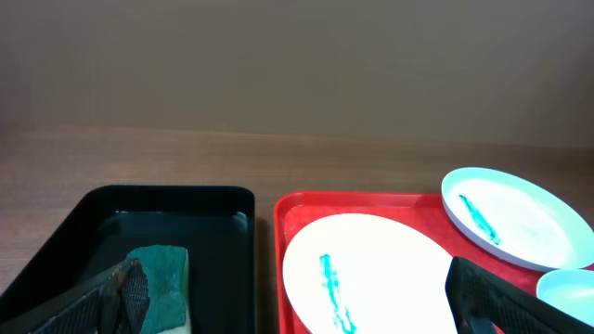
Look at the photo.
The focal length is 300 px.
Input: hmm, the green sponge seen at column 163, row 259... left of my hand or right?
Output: left
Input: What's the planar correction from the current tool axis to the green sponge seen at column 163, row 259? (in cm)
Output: left by 12.0 cm, down by 12.1 cm
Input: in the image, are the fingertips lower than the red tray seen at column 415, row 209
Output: yep
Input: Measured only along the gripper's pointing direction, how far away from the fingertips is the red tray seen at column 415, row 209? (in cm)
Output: 28.7 cm
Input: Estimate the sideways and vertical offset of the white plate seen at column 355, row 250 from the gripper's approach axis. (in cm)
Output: right by 6.6 cm, down by 16.2 cm
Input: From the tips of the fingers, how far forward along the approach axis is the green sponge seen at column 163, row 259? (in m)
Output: 0.135 m
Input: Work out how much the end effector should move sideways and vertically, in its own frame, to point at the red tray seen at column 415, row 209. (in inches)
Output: right by 6.6 in, down by 6.6 in
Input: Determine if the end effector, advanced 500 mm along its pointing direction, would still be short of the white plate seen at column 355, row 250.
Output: nope
